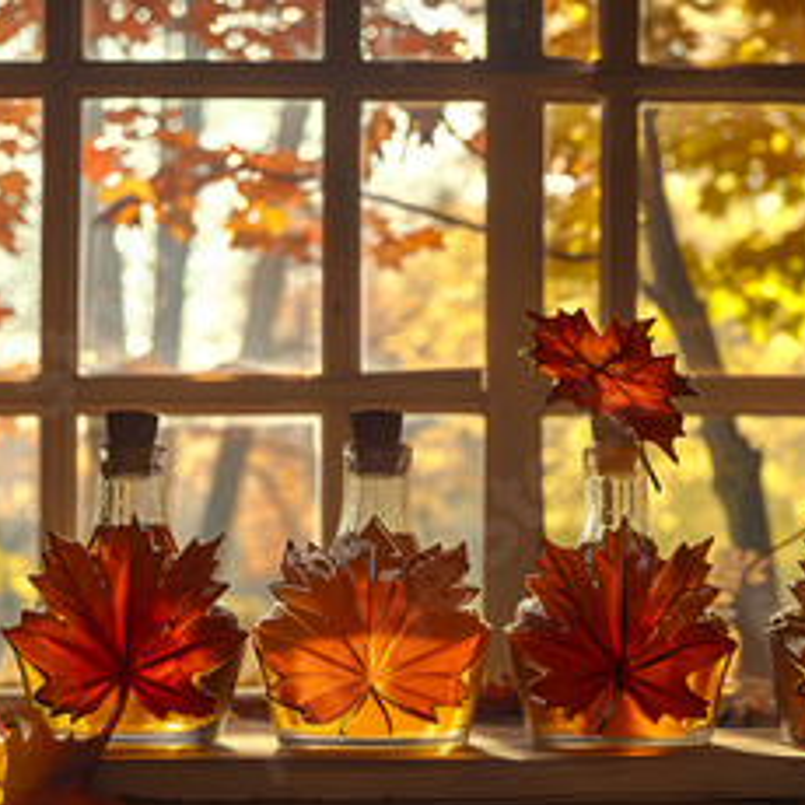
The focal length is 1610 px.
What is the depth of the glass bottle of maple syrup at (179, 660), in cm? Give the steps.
Edge pixels: (125, 411), (125, 743)
True size ≈ 20.7 cm
Apparent size = 743 - 411 = 332 px
Distance = focal length * true size / apparent size = 1610 * 20.7 / 332 = 100.4 cm
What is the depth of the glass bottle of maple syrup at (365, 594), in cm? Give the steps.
Edge pixels: (372, 409), (372, 747)
True size ≈ 20.1 cm
Apparent size = 747 - 409 = 338 px
Distance = focal length * true size / apparent size = 1610 * 20.1 / 338 = 95.7 cm
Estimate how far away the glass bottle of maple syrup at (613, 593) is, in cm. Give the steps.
Edge pixels: (615, 420), (615, 748)
True size ≈ 20.5 cm
Apparent size = 748 - 420 = 328 px
Distance = focal length * true size / apparent size = 1610 * 20.5 / 328 = 100.6 cm
